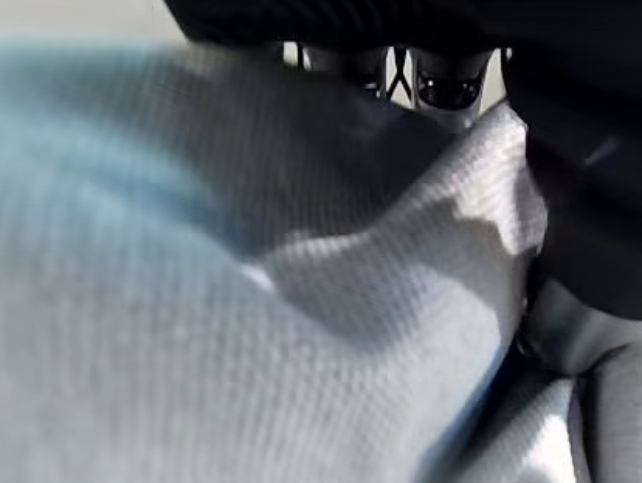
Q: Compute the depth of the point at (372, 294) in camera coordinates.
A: 2.8in
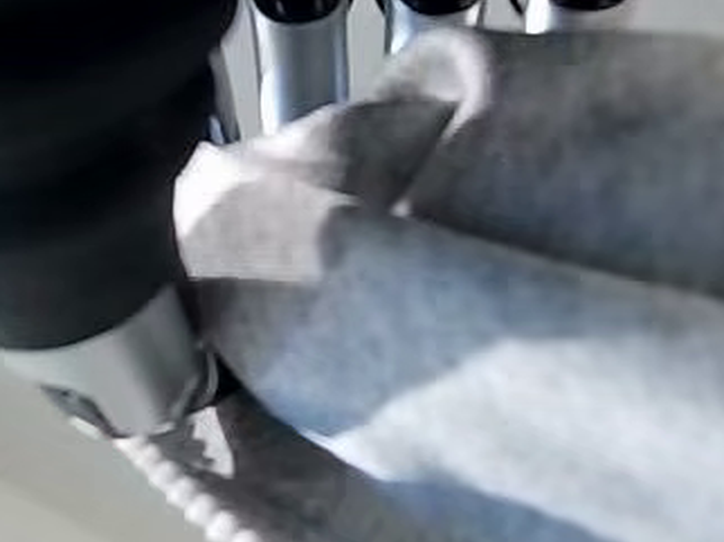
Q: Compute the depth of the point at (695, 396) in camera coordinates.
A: 2.8in
